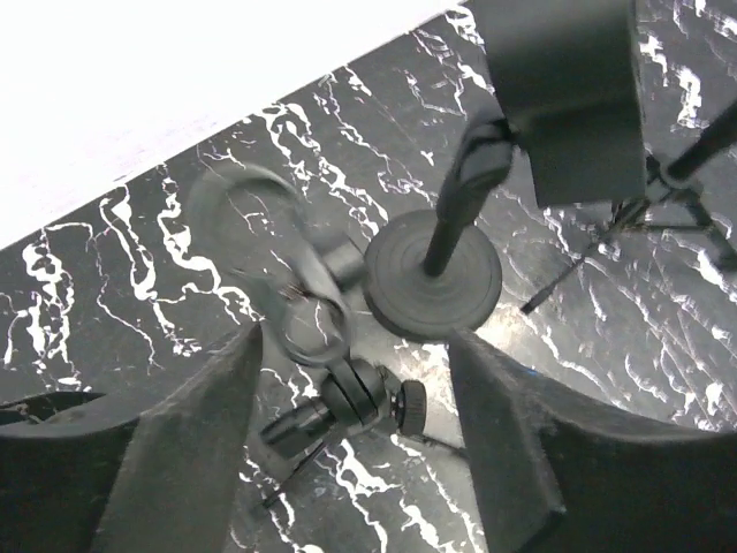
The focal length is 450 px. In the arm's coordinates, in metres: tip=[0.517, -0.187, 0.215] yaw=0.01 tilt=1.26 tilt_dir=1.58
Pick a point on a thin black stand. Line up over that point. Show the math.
Thin black stand: at (666, 184)
Spot straight below the gripper: (358, 377)
Error right in the picture ≈ 0.199 m
Error up in the picture ≈ 0.128 m
Picture right, in the arm's axes = (cos(yaw), sin(yaw)) = (cos(0.01), sin(0.01)) = (1.000, 0.010)
Picture up, in the arm's axes = (-sin(yaw), cos(yaw)) = (-0.010, 1.000)
Move = error right * picture right + error up * picture up = 0.199 * (1.000, 0.010) + 0.128 * (-0.010, 1.000) = (0.198, 0.130) m
New position = tip + move = (0.517, -0.187) + (0.198, 0.130) = (0.715, -0.057) m
Distance to move = sqrt(0.198^2 + 0.130^2) = 0.237 m
Lined up to begin with (within 0.02 m)? 0.237 >= 0.02, so no
